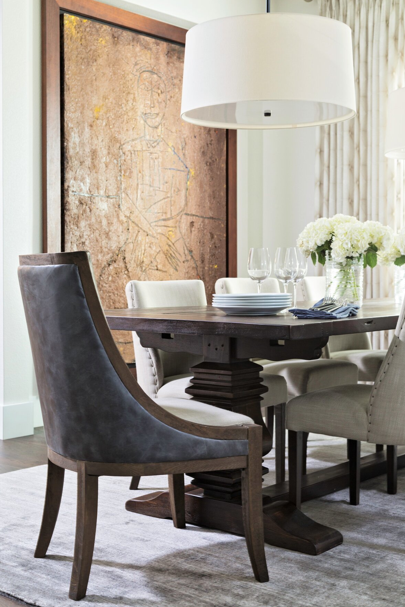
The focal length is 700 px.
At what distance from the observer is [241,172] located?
543 cm

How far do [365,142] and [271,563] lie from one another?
379 centimetres

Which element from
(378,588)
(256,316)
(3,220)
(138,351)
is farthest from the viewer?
(3,220)

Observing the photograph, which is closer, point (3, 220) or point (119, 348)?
point (3, 220)

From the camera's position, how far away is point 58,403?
5.96ft

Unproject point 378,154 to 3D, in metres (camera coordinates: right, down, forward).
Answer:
(1.27, -1.07, 5.08)

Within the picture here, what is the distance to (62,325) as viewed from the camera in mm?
1749

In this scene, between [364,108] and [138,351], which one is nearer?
[138,351]

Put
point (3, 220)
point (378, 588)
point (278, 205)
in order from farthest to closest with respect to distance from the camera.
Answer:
point (278, 205) > point (3, 220) > point (378, 588)

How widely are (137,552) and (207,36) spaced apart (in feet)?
5.77

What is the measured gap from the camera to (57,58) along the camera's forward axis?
4.02 metres

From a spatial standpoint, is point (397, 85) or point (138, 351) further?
point (397, 85)

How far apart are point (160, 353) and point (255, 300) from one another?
2.64 feet

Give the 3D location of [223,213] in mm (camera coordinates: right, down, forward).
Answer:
(154, -664, 5203)

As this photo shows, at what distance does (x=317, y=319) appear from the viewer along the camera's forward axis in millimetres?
2212

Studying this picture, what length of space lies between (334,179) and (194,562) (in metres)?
3.79

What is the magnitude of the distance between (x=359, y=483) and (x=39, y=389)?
1.35 meters

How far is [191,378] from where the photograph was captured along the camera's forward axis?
2373 millimetres

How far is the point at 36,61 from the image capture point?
3.97 metres

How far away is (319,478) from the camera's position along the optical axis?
9.11 feet

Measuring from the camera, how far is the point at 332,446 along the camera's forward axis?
3.64 m

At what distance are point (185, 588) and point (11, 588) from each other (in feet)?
1.54

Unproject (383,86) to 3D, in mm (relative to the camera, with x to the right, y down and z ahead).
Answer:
(1294, -1551, 5018)
